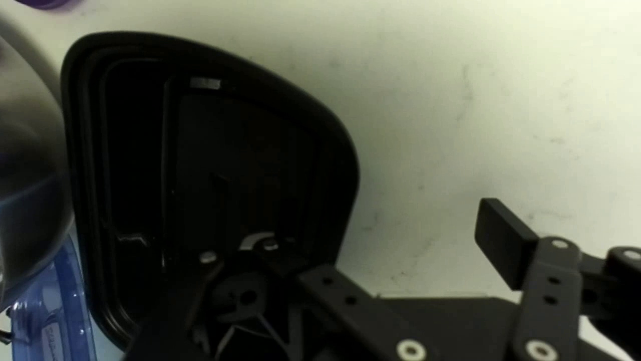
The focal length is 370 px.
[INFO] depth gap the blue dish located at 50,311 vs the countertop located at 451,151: 133 millimeters.
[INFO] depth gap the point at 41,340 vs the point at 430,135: 147 millimeters.
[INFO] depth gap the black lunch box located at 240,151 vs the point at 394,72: 41 millimeters.
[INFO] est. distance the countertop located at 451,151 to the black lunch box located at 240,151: 116 millimeters.
